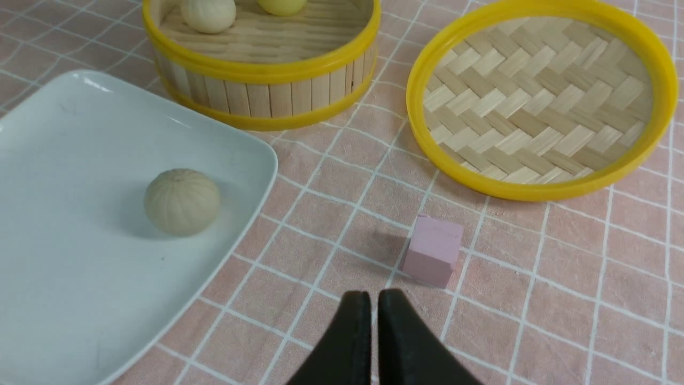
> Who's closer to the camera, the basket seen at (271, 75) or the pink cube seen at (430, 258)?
It looks like the pink cube is nearer.
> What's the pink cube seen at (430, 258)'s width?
I'd say 3.4 centimeters.
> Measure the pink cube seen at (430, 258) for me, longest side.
About 4.8 centimeters.
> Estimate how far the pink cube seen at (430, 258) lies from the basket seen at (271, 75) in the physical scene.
About 20.3 centimeters, straight-line.
